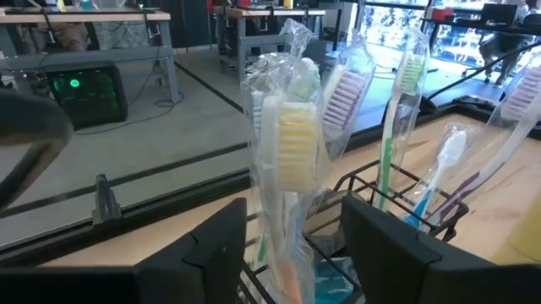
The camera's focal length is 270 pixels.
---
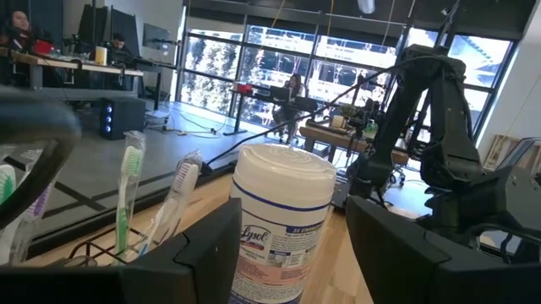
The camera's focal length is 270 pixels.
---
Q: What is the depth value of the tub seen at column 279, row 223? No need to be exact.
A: 0.25 metres
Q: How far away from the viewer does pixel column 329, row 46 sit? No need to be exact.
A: 4.60 metres
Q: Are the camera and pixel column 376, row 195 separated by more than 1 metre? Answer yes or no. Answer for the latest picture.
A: No
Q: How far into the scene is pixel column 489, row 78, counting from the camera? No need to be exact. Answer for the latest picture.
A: 3.73 metres
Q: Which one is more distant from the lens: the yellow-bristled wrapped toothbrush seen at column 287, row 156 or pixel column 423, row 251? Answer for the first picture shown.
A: The yellow-bristled wrapped toothbrush seen at column 287, row 156
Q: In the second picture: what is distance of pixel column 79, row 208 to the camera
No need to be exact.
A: 1.97 metres
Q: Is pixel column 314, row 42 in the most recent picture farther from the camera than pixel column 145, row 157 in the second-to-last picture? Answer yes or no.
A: Yes
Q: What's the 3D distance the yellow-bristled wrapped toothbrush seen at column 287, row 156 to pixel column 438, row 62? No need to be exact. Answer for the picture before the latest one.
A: 4.87 metres
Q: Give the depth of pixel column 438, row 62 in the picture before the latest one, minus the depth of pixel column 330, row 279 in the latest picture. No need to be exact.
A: 3.61 metres
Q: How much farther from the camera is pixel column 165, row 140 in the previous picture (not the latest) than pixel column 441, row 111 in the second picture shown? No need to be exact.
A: 1.80 metres
